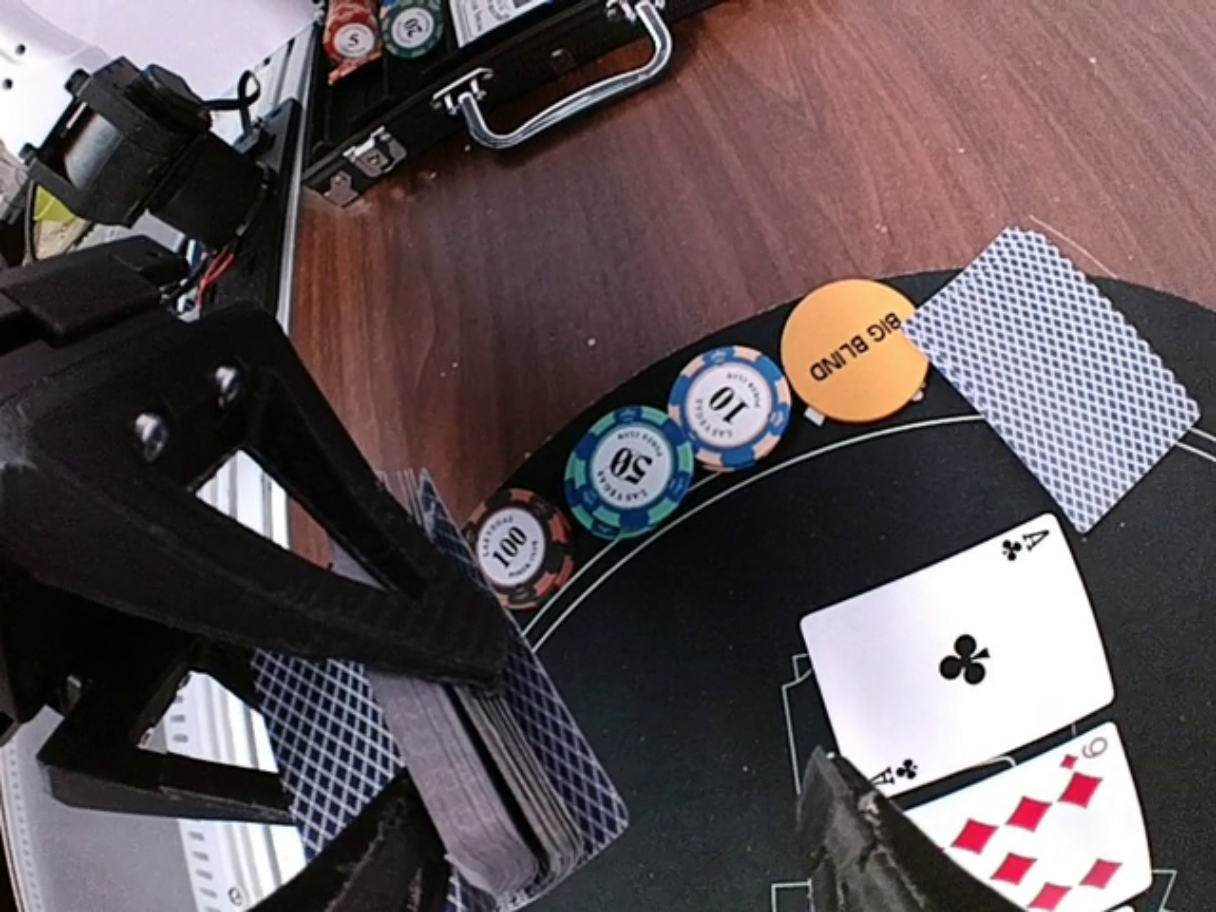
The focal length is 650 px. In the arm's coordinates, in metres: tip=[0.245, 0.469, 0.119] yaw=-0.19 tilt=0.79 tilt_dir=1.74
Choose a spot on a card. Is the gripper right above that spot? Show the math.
Card: pixel (964, 660)
Where the gripper would land: (627, 796)
Gap right in the picture ~ 0.069 m
Gap up in the picture ~ 0.014 m
Picture right, in the arm's axes = (cos(yaw), sin(yaw)) = (cos(-0.19), sin(-0.19)) = (0.982, -0.189)
Picture up, in the arm's axes = (-sin(yaw), cos(yaw)) = (0.189, 0.982)
Move = gap right * picture right + gap up * picture up = 0.069 * (0.982, -0.189) + 0.014 * (0.189, 0.982) = (0.070, 0.001) m
Target = tip + move = (0.245, 0.469) + (0.070, 0.001) = (0.315, 0.470) m
Distance to move = sqrt(0.070**2 + 0.001**2) = 0.070 m
Lined up (within 0.02 m)? 0.070 >= 0.02, so no
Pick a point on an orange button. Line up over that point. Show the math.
Orange button: pixel (855, 369)
Where the gripper would land: (627, 796)
Gap right in the picture ~ 0.046 m
Gap up in the picture ~ 0.106 m
Picture right, in the arm's axes = (cos(yaw), sin(yaw)) = (cos(-0.19), sin(-0.19)) = (0.982, -0.189)
Picture up, in the arm's axes = (-sin(yaw), cos(yaw)) = (0.189, 0.982)
Move = gap right * picture right + gap up * picture up = 0.046 * (0.982, -0.189) + 0.106 * (0.189, 0.982) = (0.065, 0.095) m
Target = tip + move = (0.245, 0.469) + (0.065, 0.095) = (0.310, 0.564) m
Distance to move = sqrt(0.065**2 + 0.095**2) = 0.115 m
Lined up already (within 0.02 m)? 0.115 >= 0.02, so no
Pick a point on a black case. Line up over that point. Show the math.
Black case: pixel (377, 118)
Where the gripper would land: (627, 796)
Gap right in the picture ~ -0.149 m
Gap up in the picture ~ 0.273 m
Picture right, in the arm's axes = (cos(yaw), sin(yaw)) = (cos(-0.19), sin(-0.19)) = (0.982, -0.189)
Picture up, in the arm's axes = (-sin(yaw), cos(yaw)) = (0.189, 0.982)
Move = gap right * picture right + gap up * picture up = -0.149 * (0.982, -0.189) + 0.273 * (0.189, 0.982) = (-0.095, 0.296) m
Target = tip + move = (0.245, 0.469) + (-0.095, 0.296) = (0.150, 0.765) m
Distance to move = sqrt((-0.095)**2 + 0.296**2) = 0.311 m
Lined up already (within 0.02 m)? 0.311 >= 0.02, so no
